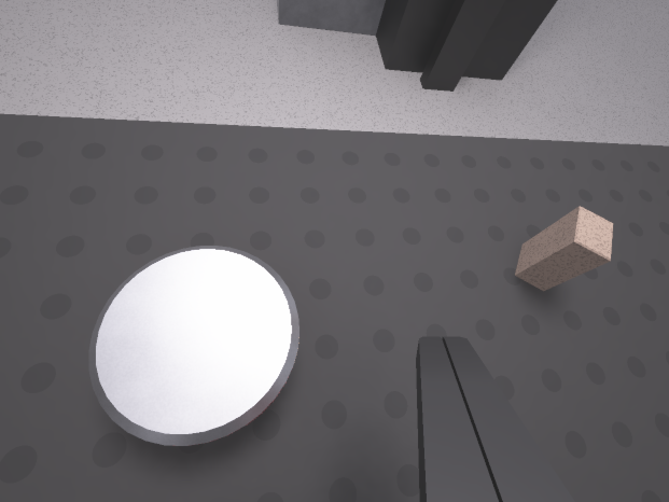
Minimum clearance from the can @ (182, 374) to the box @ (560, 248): 15.4 centimeters
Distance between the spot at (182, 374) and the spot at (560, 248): 20.6 centimeters
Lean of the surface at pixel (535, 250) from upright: 0°
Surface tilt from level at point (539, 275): 90°
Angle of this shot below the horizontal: 62°
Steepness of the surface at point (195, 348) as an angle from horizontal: 0°
